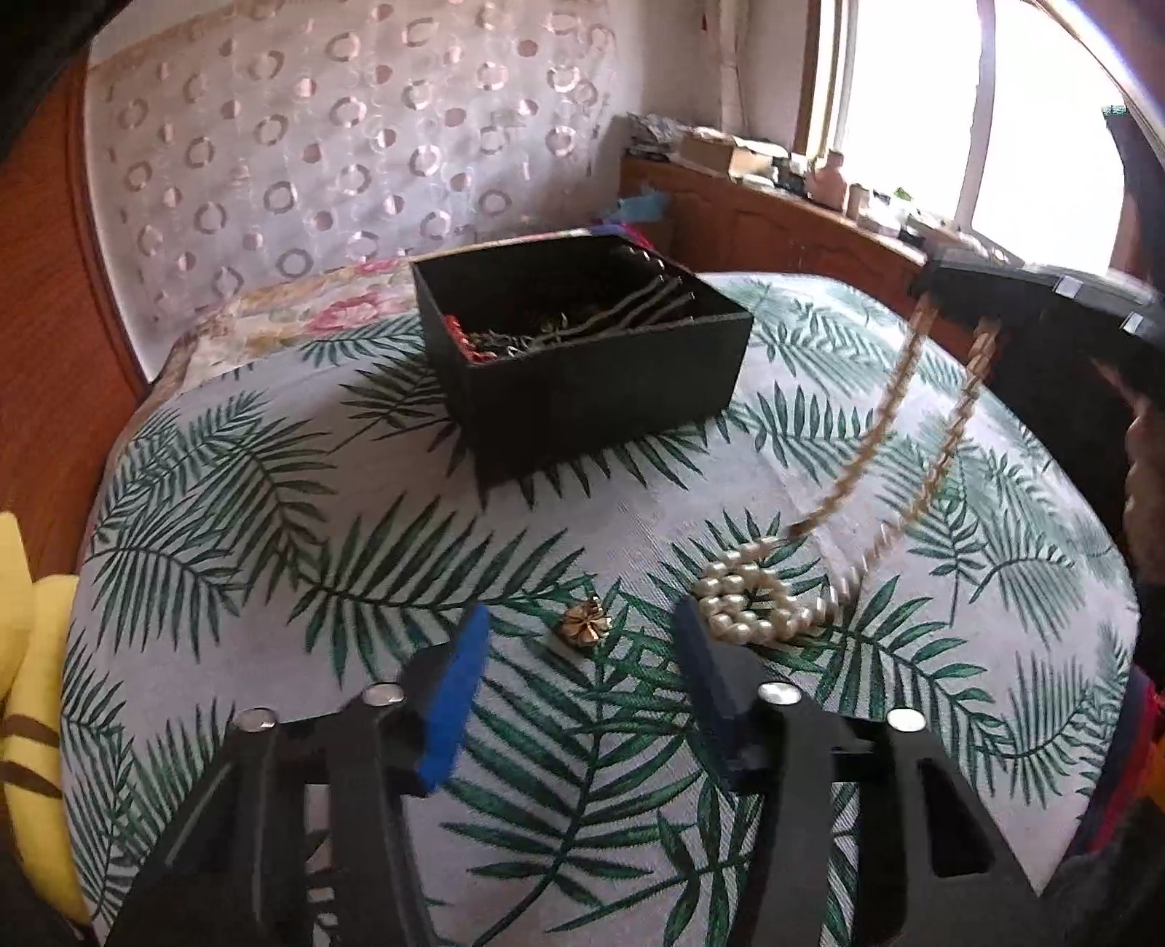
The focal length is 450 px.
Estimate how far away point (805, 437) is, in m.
0.210
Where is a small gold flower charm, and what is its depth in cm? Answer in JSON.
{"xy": [584, 626], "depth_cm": 13.6}
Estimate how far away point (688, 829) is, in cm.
9.8
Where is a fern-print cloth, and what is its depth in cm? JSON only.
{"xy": [297, 524], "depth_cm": 16.1}
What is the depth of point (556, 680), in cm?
12.9
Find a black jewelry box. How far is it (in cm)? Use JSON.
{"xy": [528, 412], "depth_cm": 15.9}
